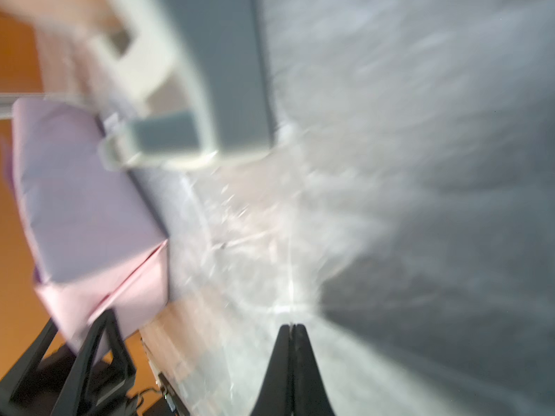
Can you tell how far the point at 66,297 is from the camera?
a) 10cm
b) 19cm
b
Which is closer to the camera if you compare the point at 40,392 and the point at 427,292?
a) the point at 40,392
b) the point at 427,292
b
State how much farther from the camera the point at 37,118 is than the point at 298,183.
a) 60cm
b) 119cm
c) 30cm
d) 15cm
d
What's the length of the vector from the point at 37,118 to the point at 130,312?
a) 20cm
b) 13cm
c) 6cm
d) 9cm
a
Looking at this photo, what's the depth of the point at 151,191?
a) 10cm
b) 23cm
b
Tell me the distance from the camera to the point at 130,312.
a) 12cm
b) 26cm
b
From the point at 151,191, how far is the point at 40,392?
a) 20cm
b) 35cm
a
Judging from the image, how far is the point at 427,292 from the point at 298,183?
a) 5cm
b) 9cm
a
